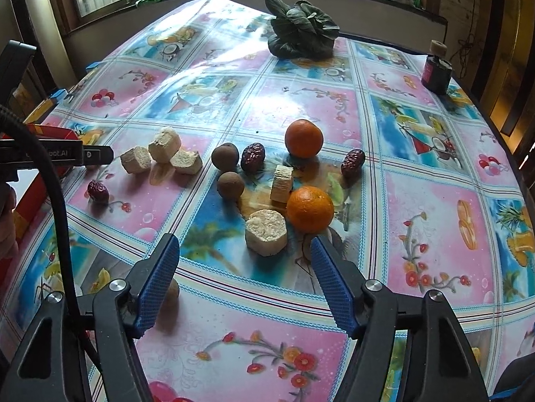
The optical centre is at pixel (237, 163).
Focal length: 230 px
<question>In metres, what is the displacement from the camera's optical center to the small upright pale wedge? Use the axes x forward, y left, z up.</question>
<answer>(0.168, -0.030, -0.003)</answer>
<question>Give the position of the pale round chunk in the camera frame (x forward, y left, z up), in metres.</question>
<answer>(0.149, -0.017, -0.035)</answer>
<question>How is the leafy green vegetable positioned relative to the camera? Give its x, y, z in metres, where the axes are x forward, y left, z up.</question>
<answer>(0.342, -0.107, 0.260)</answer>
